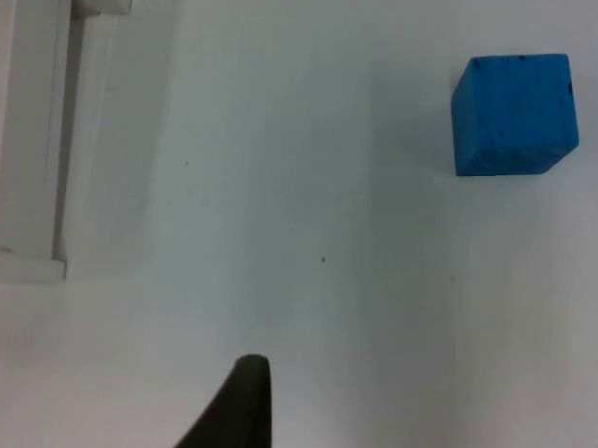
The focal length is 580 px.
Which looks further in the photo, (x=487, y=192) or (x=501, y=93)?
(x=487, y=192)

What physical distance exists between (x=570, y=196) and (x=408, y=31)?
0.137m

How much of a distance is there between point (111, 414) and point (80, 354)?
0.124ft

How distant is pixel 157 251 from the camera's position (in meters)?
0.340

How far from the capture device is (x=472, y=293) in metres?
0.324

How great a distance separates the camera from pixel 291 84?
36.0cm

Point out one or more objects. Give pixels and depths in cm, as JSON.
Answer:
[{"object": "blue block", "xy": [515, 114], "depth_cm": 29.4}]

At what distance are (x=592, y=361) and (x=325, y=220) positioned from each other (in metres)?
0.161

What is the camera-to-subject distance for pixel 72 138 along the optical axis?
0.360 m

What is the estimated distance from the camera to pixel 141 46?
0.372m

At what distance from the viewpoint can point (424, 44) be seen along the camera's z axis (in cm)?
36.1

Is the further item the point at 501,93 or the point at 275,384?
the point at 275,384

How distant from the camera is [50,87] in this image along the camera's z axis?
1.113 ft

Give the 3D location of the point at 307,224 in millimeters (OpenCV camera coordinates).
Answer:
(5, 0, 338)

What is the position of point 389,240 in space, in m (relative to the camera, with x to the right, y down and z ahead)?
(0.052, 0.010, 0.333)

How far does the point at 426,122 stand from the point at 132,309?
203mm

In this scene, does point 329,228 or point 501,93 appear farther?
point 329,228

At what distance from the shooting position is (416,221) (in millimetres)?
335
